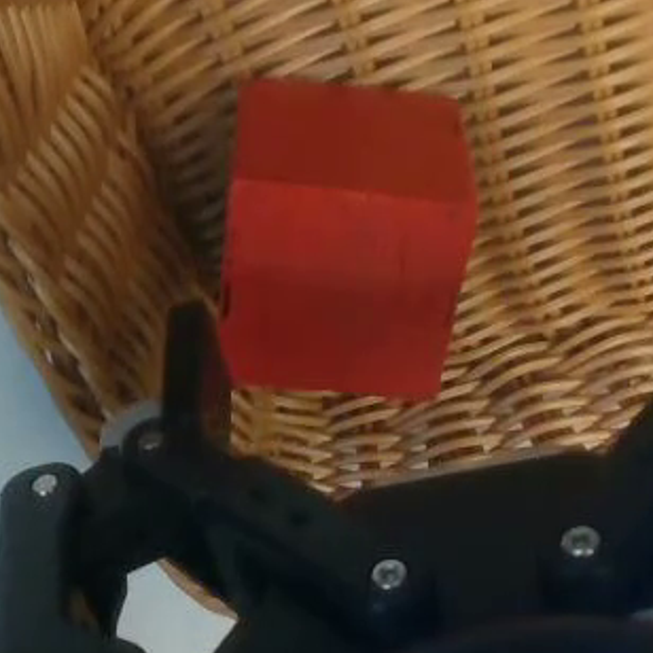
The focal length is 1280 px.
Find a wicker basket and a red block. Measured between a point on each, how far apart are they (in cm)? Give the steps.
Wicker basket: at (1, 109), depth ≈ 25.5 cm
Red block: at (340, 238), depth ≈ 25.6 cm
Difference across the image ≈ 7.1 cm
Depth difference = 25.6 - 25.5 = 0.1 cm
Total distance = √(difference across the image² + depth difference²) = √(7.1² + 0.1²) = 7.1 cm
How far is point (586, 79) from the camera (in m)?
0.29
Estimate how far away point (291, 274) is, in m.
0.26
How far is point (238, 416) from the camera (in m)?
0.33
